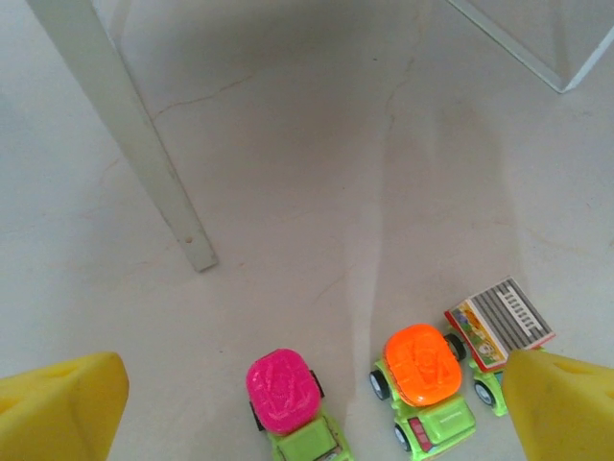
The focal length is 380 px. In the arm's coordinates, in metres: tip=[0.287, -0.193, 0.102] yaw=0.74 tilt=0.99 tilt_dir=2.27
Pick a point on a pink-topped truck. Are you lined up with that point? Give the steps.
Pink-topped truck: pixel (283, 394)
Going straight down, the gripper lands at: (306, 399)
Gap right in the picture: about -0.009 m
Gap up in the picture: about 0.002 m
Picture right, in the arm's axes = (cos(yaw), sin(yaw)) = (cos(0.74), sin(0.74)) = (0.738, 0.674)
Picture up, in the arm's axes = (-sin(yaw), cos(yaw)) = (-0.674, 0.738)
Move = gap right * picture right + gap up * picture up = -0.009 * (0.738, 0.674) + 0.002 * (-0.674, 0.738) = (-0.008, -0.005) m
New position = tip + move = (0.287, -0.193) + (-0.008, -0.005) = (0.279, -0.198) m
Distance to move = sqrt((-0.008)^2 + (-0.005)^2) = 0.009 m
Lined up (within 0.02 m)? 0.009 < 0.02, so yes
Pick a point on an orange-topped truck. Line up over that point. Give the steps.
Orange-topped truck: pixel (422, 370)
Going straight down, the gripper lands at: (306, 399)
Gap right in the picture: about 0.045 m
Gap up in the picture: about 0.011 m
Picture right, in the arm's axes = (cos(yaw), sin(yaw)) = (cos(0.74), sin(0.74)) = (0.738, 0.674)
Picture up, in the arm's axes = (-sin(yaw), cos(yaw)) = (-0.674, 0.738)
Move = gap right * picture right + gap up * picture up = 0.045 * (0.738, 0.674) + 0.011 * (-0.674, 0.738) = (0.026, 0.038) m
New position = tip + move = (0.287, -0.193) + (0.026, 0.038) = (0.313, -0.155) m
Distance to move = sqrt(0.026^2 + 0.038^2) = 0.046 m
Lined up already (within 0.02 m)? 0.046 >= 0.02, so no
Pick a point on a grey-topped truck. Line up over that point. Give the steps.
Grey-topped truck: pixel (499, 327)
Going straight down, the gripper lands at: (306, 399)
Gap right in the picture: about 0.078 m
Gap up in the picture: about 0.026 m
Picture right, in the arm's axes = (cos(yaw), sin(yaw)) = (cos(0.74), sin(0.74)) = (0.738, 0.674)
Picture up, in the arm's axes = (-sin(yaw), cos(yaw)) = (-0.674, 0.738)
Move = gap right * picture right + gap up * picture up = 0.078 * (0.738, 0.674) + 0.026 * (-0.674, 0.738) = (0.040, 0.072) m
New position = tip + move = (0.287, -0.193) + (0.040, 0.072) = (0.327, -0.121) m
Distance to move = sqrt(0.040^2 + 0.072^2) = 0.082 m
Lined up already (within 0.02 m)? 0.082 >= 0.02, so no
